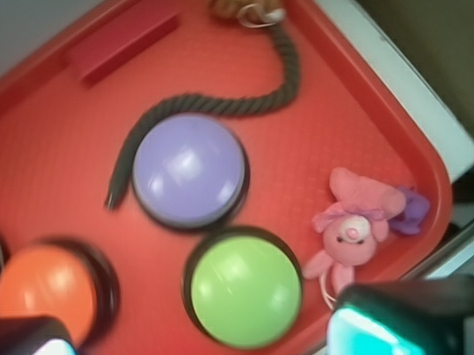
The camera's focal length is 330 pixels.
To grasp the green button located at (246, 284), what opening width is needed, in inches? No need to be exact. about 3 in
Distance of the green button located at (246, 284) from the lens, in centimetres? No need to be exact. about 21 cm
